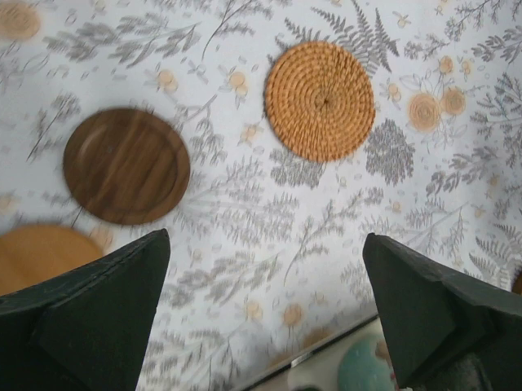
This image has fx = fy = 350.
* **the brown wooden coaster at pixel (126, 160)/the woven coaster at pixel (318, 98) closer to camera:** the brown wooden coaster
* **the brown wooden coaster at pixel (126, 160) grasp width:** 3.5 inches
